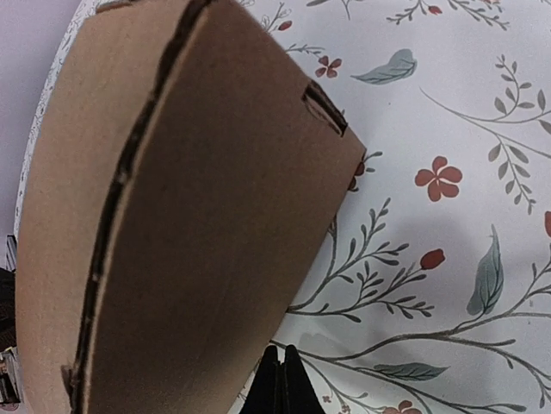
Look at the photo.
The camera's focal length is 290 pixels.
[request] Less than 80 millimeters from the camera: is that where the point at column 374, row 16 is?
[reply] no
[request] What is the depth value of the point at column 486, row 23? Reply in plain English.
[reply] Depth: 86 millimeters.
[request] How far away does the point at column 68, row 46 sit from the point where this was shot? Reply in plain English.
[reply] It's roughly 326 millimeters from the lens.
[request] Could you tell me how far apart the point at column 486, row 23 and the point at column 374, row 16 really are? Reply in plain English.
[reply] Just about 52 millimeters.
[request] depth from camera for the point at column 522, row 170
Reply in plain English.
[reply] Around 80 millimeters.
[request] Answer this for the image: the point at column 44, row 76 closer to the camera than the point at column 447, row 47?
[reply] no
